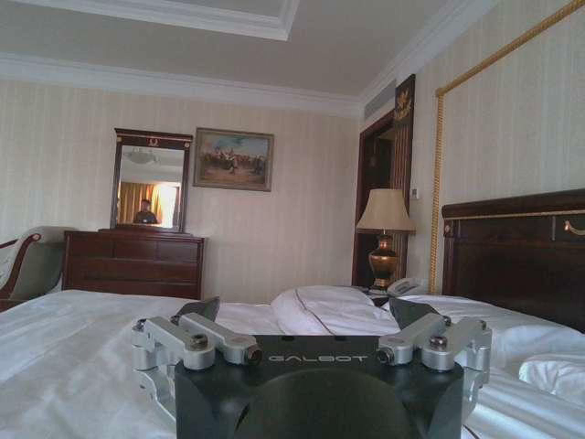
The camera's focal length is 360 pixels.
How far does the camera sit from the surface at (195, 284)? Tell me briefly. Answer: 10.5 feet from the camera.
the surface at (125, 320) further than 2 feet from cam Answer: Yep.
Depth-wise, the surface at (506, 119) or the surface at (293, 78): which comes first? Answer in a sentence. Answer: The surface at (506, 119) is closest.
